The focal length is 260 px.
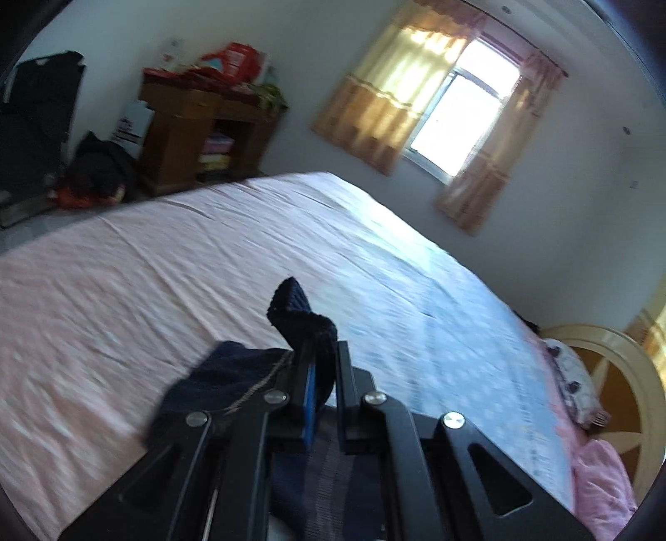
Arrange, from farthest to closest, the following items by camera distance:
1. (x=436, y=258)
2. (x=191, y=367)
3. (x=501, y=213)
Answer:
(x=501, y=213)
(x=436, y=258)
(x=191, y=367)

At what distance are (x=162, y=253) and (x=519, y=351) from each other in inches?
43.25

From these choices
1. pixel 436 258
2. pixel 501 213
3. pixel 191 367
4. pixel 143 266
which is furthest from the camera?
pixel 501 213

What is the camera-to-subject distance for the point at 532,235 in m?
1.53

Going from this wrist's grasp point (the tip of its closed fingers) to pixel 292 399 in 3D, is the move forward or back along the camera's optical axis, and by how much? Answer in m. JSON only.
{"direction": "back", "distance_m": 0.058}

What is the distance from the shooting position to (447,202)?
1.65m

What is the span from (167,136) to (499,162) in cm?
215.9

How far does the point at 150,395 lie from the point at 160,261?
0.18 meters

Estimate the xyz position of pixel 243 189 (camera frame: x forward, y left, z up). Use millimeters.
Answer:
(567, 199, 227)

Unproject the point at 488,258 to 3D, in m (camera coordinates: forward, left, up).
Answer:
(1.740, -1.308, 0.204)

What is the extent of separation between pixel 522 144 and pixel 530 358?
5.079 feet

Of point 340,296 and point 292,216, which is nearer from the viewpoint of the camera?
point 340,296

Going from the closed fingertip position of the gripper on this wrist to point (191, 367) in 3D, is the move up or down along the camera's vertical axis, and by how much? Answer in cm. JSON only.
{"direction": "down", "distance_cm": 4.9}

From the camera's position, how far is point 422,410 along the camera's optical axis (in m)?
0.33

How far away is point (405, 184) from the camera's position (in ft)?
5.75

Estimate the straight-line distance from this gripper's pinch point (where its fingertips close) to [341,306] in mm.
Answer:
296

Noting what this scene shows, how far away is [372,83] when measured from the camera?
145.3 centimetres

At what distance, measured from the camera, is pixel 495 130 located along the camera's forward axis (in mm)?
1280

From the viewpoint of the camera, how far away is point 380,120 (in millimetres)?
1574

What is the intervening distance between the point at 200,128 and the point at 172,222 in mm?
1247

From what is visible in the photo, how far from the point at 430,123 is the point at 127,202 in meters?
2.13

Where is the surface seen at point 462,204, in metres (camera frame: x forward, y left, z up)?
(1.603, -1.000, 0.580)

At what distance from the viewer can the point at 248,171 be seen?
1952 millimetres

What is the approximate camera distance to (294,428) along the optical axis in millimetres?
65

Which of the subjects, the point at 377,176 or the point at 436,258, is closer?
the point at 436,258

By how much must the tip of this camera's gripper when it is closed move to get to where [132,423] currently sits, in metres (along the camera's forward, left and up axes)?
(0.015, 0.163, -0.084)

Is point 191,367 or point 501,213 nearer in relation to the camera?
point 191,367
